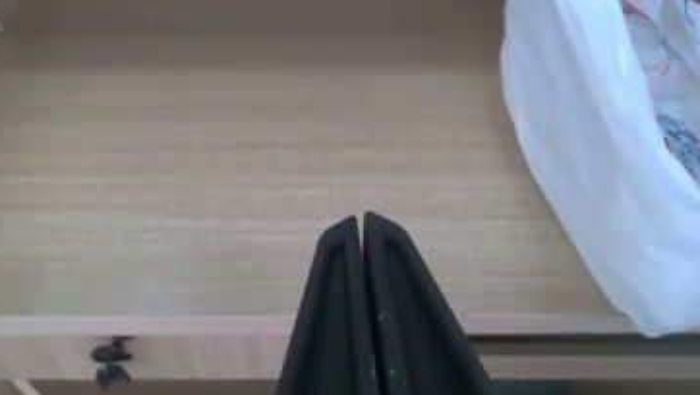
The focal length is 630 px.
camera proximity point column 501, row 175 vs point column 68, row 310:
Point column 68, row 310
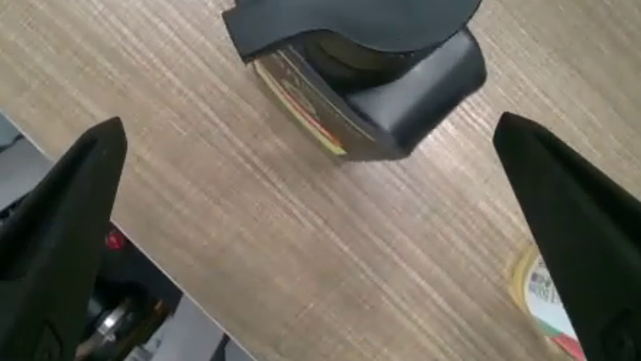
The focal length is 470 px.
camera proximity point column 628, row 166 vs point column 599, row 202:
Point column 599, row 202
